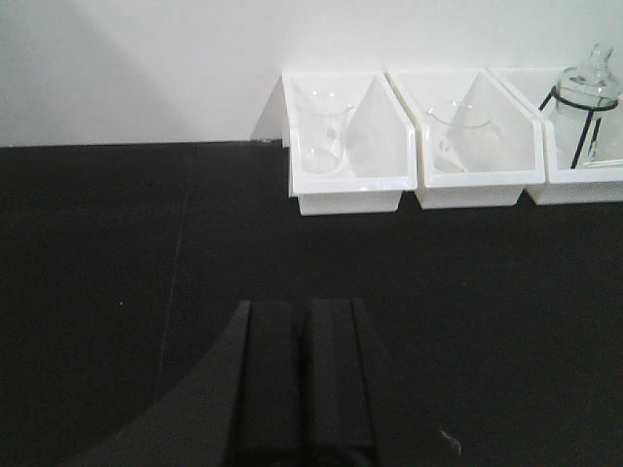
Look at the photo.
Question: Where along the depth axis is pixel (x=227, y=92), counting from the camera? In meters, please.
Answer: 0.719 metres

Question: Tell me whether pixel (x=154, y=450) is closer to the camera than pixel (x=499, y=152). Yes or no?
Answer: yes

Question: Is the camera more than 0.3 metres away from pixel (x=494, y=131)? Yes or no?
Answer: yes

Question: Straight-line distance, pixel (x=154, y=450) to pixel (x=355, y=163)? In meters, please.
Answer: 0.644 metres

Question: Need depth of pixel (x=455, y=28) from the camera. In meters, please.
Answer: 0.694 metres

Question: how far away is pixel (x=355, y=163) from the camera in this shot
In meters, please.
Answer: 0.693 metres

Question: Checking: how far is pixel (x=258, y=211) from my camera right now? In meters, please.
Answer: 0.617 metres

